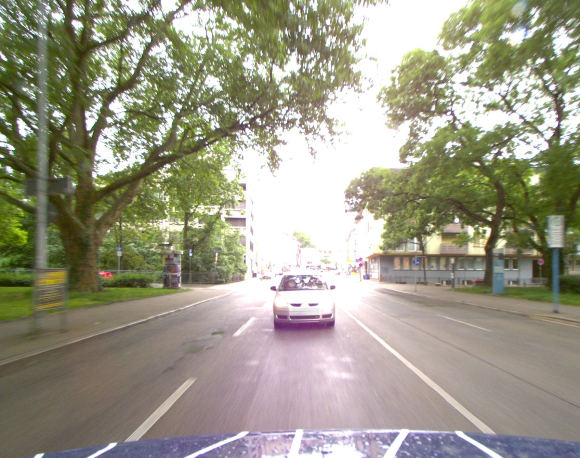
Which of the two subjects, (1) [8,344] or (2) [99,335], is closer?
(1) [8,344]

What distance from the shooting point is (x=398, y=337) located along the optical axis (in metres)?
7.15

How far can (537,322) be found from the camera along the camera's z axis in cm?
992

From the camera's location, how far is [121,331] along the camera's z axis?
8422 mm

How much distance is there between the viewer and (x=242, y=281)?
129 feet

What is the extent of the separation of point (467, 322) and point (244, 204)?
48.8 m

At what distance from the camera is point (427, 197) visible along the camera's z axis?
23296 millimetres

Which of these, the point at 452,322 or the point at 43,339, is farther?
the point at 452,322

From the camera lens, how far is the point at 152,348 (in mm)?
6772

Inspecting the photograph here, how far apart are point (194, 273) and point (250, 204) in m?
27.1

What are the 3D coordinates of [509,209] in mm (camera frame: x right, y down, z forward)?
(18987, -1645, 26801)

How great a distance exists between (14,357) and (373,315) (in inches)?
385

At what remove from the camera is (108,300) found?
1360 centimetres

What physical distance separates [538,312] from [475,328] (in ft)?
15.5

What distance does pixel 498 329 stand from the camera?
844 cm

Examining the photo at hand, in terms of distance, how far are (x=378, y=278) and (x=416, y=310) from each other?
3254cm

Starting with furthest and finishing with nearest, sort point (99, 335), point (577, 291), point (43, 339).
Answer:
1. point (577, 291)
2. point (99, 335)
3. point (43, 339)

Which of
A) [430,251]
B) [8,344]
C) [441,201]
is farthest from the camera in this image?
[430,251]

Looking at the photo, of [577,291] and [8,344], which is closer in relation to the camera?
[8,344]

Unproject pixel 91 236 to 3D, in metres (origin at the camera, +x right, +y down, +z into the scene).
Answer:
(-9.22, 0.43, 14.93)

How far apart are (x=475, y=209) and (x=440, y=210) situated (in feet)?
8.46

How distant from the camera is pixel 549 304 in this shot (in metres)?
13.6

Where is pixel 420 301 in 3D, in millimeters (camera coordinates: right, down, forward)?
(7084, 3956, 16249)
